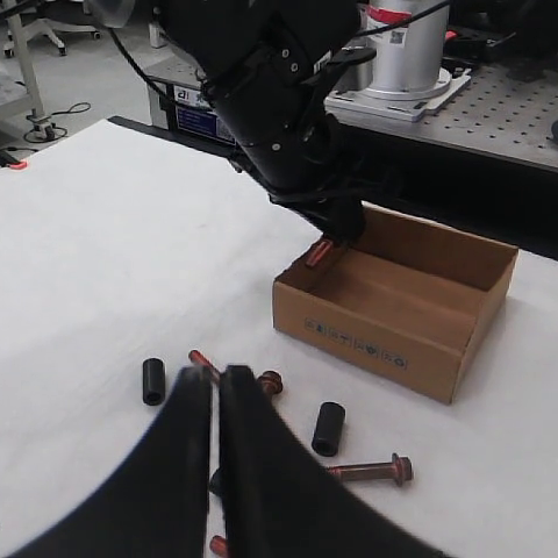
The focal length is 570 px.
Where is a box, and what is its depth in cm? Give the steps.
Location: (370, 337)
Endpoints: (308, 251), (489, 329)
Size in pixels = √((489 - 308)² + (329 - 251)²) = 197 px
Physical size ≈ 15.8 cm
Depth = focal length × physical size / size in pixels = 570 × 15.8 / 197 = 45.7 cm
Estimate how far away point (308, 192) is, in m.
0.443
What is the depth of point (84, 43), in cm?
414.7
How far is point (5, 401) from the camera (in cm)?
45.2
